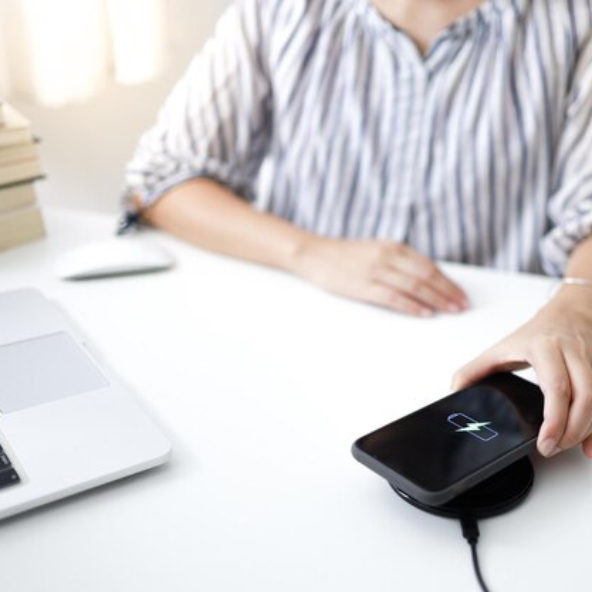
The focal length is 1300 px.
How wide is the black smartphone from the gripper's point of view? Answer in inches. ~2.5 inches.
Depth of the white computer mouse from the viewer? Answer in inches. ~46.3 inches.
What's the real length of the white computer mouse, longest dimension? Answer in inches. ~4.1 inches.
